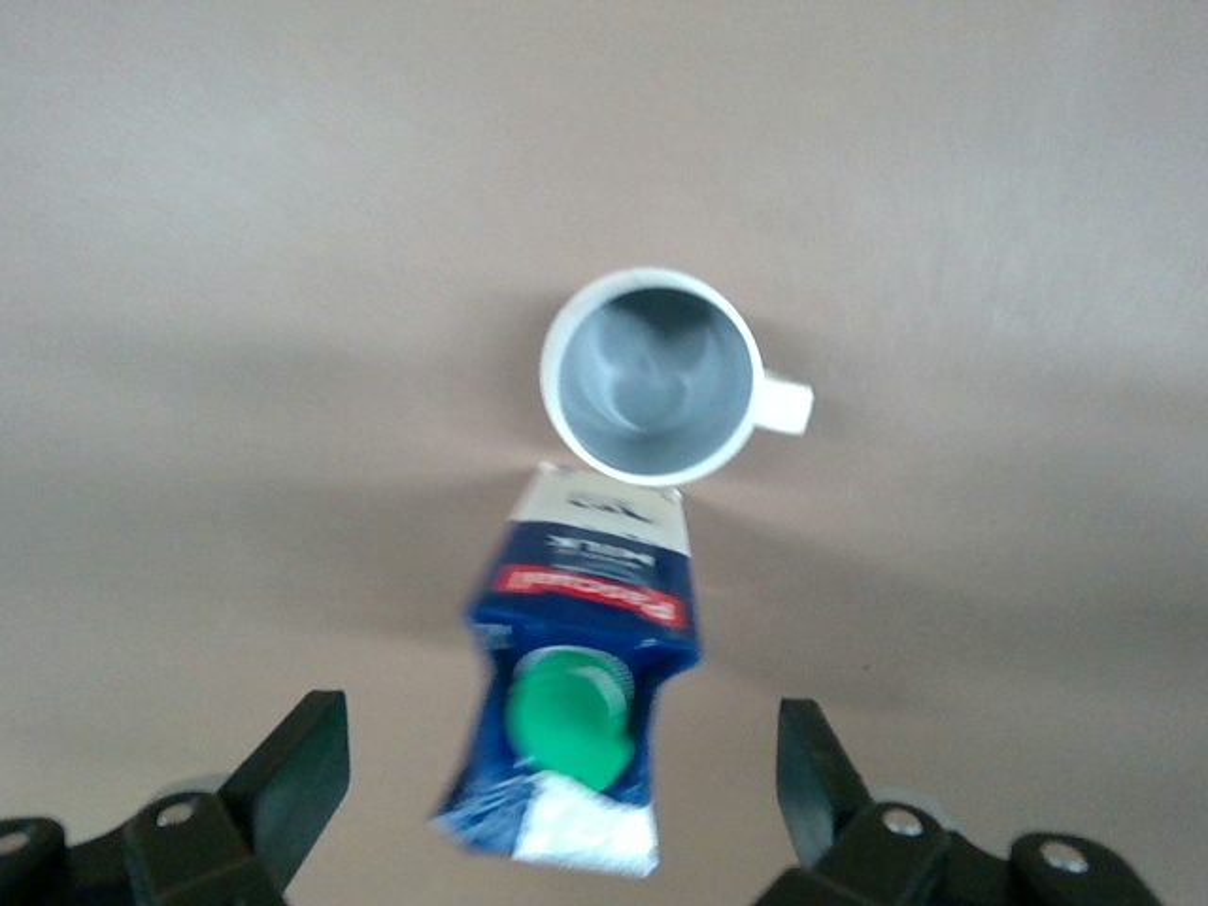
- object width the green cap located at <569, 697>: 3.5cm
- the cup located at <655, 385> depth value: 37.1cm
